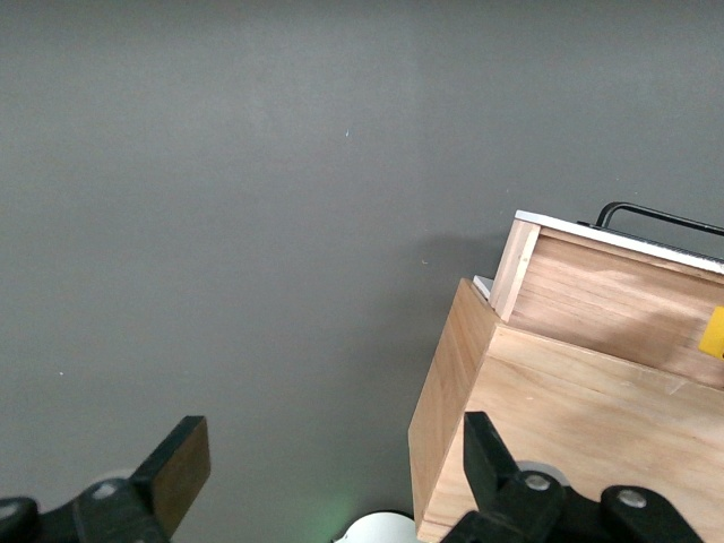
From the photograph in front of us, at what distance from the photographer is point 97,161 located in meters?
0.61

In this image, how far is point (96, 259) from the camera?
25.42 inches

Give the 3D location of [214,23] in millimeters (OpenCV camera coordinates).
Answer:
(-197, -330, 566)

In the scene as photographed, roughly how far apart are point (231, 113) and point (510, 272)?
0.42 meters

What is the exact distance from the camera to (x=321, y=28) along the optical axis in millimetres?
561

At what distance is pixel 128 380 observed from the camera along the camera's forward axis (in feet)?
2.25

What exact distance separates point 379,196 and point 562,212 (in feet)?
0.82

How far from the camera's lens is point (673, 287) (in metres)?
0.48

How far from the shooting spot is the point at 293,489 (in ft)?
2.35

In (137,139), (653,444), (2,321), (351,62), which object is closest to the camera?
(653,444)

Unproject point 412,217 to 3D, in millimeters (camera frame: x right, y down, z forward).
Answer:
(65, -81, 607)

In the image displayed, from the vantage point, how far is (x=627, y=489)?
0.327ft

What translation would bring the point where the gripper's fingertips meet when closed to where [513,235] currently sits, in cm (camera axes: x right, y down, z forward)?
(17.1, -10.6, 31.3)

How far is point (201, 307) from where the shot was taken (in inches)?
25.70

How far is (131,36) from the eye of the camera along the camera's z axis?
22.63 inches

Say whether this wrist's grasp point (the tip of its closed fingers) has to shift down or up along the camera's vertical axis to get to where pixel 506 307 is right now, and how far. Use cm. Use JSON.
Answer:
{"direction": "up", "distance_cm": 3.1}

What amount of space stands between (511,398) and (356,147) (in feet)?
1.21

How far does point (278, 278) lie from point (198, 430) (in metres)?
0.50

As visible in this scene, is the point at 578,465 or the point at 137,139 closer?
the point at 578,465

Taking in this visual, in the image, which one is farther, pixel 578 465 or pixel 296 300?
pixel 296 300

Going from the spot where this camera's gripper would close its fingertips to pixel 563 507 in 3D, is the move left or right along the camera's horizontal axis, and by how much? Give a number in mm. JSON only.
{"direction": "right", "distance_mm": 56}

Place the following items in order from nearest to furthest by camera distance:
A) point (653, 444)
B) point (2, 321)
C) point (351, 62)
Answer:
point (653, 444), point (351, 62), point (2, 321)

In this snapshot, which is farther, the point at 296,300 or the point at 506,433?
the point at 296,300

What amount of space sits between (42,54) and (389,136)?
480mm

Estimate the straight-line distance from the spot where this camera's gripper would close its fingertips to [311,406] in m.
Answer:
0.54

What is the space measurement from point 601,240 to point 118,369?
0.69 meters

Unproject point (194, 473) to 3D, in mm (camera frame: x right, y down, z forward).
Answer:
(-55, 63, 139)
